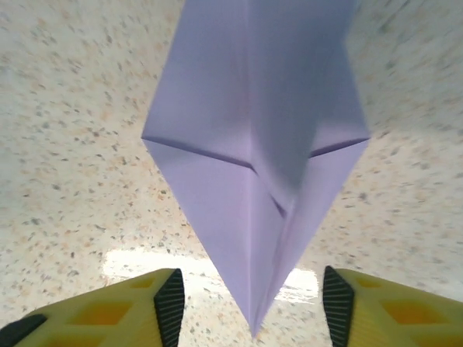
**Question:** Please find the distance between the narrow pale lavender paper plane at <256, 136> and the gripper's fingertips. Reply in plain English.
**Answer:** It measures 8.7 cm.

